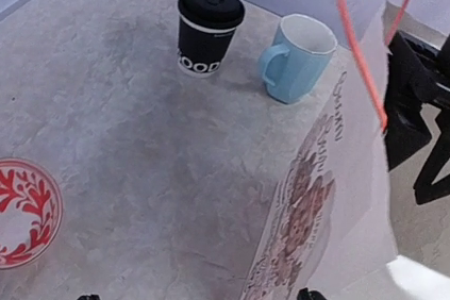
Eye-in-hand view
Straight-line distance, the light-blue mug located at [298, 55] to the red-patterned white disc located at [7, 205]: 383 millimeters.
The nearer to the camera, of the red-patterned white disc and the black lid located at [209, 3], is the red-patterned white disc.
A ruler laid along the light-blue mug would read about 127 millimeters.
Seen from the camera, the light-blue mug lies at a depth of 456 millimeters.
